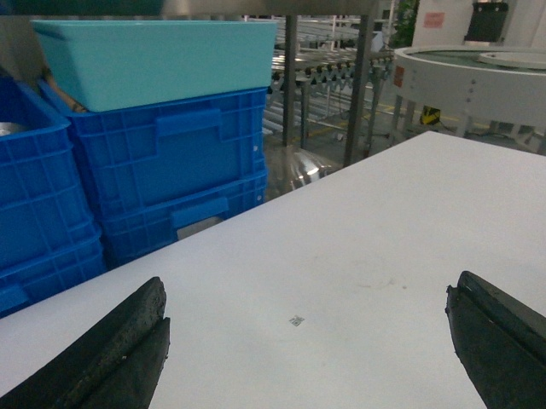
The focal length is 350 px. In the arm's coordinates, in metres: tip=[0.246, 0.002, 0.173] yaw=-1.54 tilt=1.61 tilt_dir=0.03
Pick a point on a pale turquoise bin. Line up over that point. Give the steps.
Pale turquoise bin: pixel (108, 64)
Going straight down, the gripper lands: below the image
Offset right in the image: about -0.220 m
Offset up in the image: about 0.387 m
Image right, in the arm's axes = (cos(yaw), sin(yaw)) = (cos(-1.54), sin(-1.54)) = (0.031, -1.000)
Image up, in the arm's axes = (-sin(yaw), cos(yaw)) = (1.000, 0.031)
Move = offset right * image right + offset up * image up = -0.220 * (0.031, -1.000) + 0.387 * (1.000, 0.031) = (0.380, 0.232) m
Target = tip + move = (0.246, 0.002) + (0.380, 0.232) = (0.626, 0.234) m
Length of the move = sqrt(0.380^2 + 0.232^2) = 0.445 m
Lined up before moving (within 0.02 m)? 0.445 >= 0.02, so no
